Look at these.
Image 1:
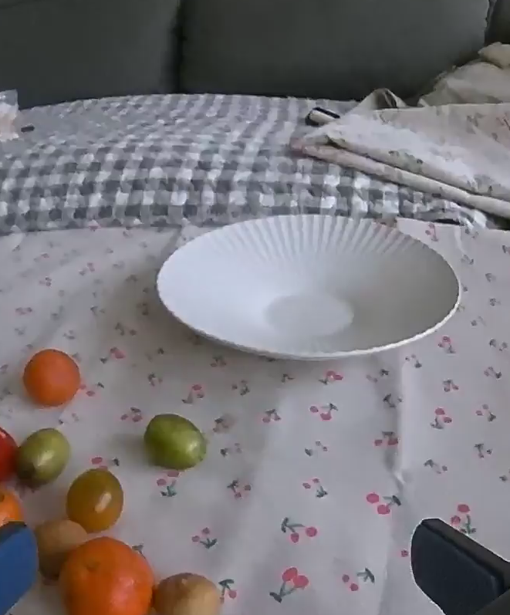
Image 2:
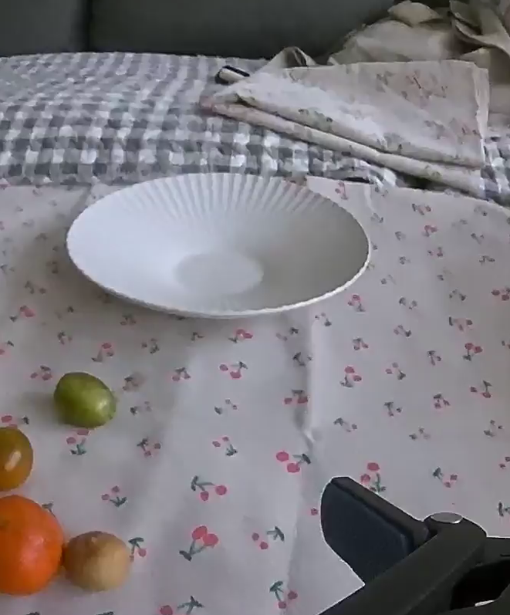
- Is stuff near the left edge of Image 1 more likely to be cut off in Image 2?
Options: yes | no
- yes
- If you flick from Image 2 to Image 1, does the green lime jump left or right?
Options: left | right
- right
